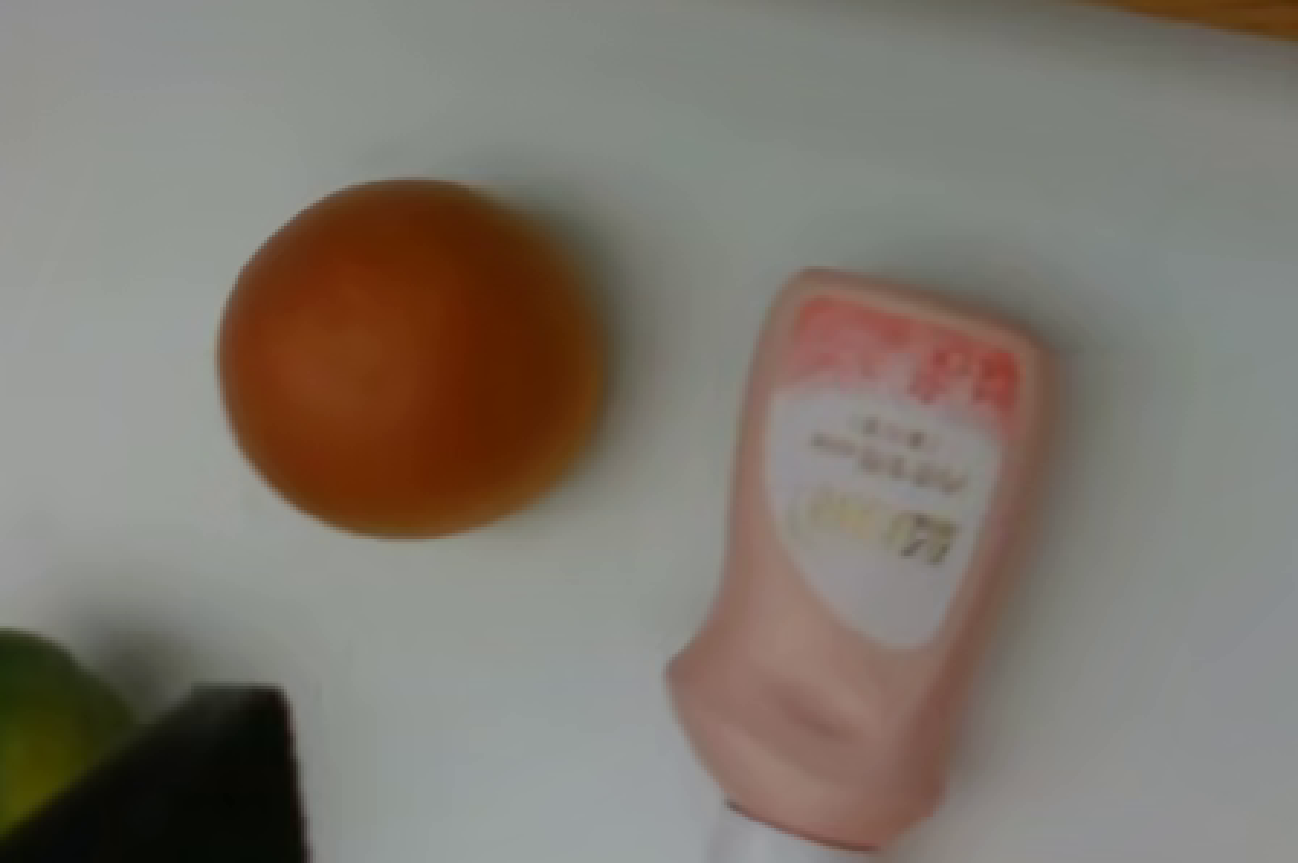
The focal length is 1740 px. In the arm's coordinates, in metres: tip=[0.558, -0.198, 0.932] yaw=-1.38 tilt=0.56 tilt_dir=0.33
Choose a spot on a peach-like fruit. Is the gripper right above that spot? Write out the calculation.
Peach-like fruit: at (412, 354)
Where the gripper would land: (955, 667)
Offset right in the image ≈ -0.094 m
Offset up in the image ≈ 0.055 m
Image right, in the arm's axes = (cos(yaw), sin(yaw)) = (cos(-1.38), sin(-1.38)) = (0.190, -0.982)
Image up, in the arm's axes = (-sin(yaw), cos(yaw)) = (0.982, 0.190)
Move = offset right * image right + offset up * image up = -0.094 * (0.190, -0.982) + 0.055 * (0.982, 0.190) = (0.036, 0.103) m
New position = tip + move = (0.558, -0.198) + (0.036, 0.103) = (0.594, -0.095) m
Distance to move = sqrt(0.036^2 + 0.103^2) = 0.109 m
Lined up (within 0.02 m)? 0.109 >= 0.02, so no
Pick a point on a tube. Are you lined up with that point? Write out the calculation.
Tube: at (873, 537)
Where the gripper would land: (955, 667)
Offset right in the image ≈ -0.014 m
Offset up in the image ≈ 0.023 m
Image right, in the arm's axes = (cos(yaw), sin(yaw)) = (cos(-1.38), sin(-1.38)) = (0.190, -0.982)
Image up, in the arm's axes = (-sin(yaw), cos(yaw)) = (0.982, 0.190)
Move = offset right * image right + offset up * image up = -0.014 * (0.190, -0.982) + 0.023 * (0.982, 0.190) = (0.020, 0.018) m
New position = tip + move = (0.558, -0.198) + (0.020, 0.018) = (0.578, -0.180) m
Distance to move = sqrt(0.020^2 + 0.018^2) = 0.027 m
Lined up (within 0.02 m)? 0.027 >= 0.02, so no
